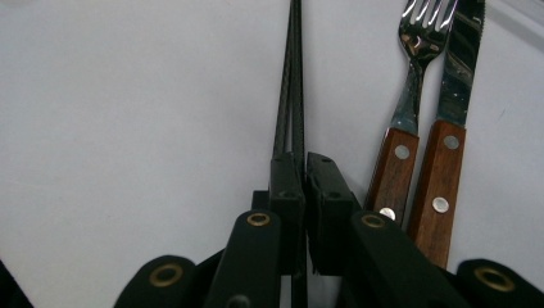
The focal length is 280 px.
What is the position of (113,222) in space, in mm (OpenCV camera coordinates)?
(-62, 27, 110)

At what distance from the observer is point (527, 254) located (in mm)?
105

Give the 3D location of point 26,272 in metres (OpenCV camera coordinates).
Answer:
(-0.091, 0.044, 0.103)

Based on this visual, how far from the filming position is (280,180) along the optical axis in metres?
0.08

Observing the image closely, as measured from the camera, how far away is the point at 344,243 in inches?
2.85

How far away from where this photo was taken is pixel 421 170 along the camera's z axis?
0.377 feet

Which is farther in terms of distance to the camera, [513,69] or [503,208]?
[513,69]

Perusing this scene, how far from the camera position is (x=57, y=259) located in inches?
4.12

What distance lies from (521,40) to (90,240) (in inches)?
8.56

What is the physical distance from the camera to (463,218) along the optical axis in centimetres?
11.0

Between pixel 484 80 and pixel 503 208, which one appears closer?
pixel 503 208

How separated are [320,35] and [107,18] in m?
0.11

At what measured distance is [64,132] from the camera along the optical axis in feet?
0.40

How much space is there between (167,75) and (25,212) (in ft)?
0.27

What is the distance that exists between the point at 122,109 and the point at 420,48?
0.14 metres

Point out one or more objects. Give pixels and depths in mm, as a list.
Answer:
- wood-handled knife (449, 127): 115 mm
- white table (127, 96): 129 mm
- wood-handled fork (403, 127): 117 mm

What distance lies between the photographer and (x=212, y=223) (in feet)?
0.36
